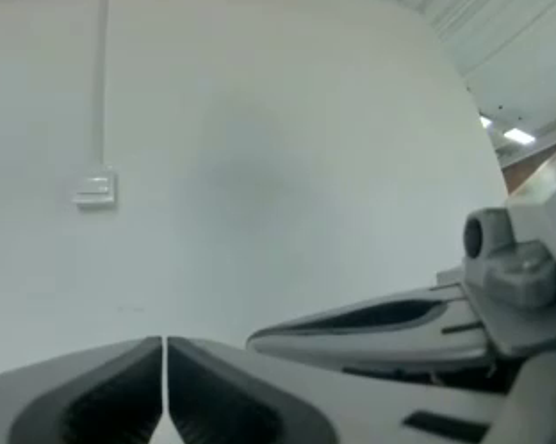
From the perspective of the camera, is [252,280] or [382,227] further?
[382,227]

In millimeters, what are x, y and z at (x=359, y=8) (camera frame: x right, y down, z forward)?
(504, -1065, 1235)

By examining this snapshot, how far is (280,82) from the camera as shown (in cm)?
79.9

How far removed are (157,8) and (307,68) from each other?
54.4cm

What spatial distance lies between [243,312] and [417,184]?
75.7 cm

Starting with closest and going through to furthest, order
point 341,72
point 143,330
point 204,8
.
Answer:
point 143,330 → point 204,8 → point 341,72

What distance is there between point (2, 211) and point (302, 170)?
2.454ft

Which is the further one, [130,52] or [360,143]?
[360,143]

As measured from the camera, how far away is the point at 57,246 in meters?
0.419

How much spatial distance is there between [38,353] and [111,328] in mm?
166

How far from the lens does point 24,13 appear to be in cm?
45.0

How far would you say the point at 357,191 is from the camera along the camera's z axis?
0.820m

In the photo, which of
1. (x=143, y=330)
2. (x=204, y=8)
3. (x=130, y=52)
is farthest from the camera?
(x=204, y=8)

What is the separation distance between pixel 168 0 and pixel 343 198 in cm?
85.8

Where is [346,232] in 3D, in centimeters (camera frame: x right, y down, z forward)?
(18.4, 2.9, 76.5)

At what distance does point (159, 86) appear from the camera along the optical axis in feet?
1.991

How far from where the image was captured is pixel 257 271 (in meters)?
0.619

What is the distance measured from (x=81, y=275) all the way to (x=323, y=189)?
2.085 feet

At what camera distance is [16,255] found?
0.371 meters

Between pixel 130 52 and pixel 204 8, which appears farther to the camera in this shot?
pixel 204 8

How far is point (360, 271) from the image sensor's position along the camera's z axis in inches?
29.89

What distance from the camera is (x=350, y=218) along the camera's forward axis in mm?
783

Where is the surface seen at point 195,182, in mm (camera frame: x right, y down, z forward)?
(-185, -91, 593)
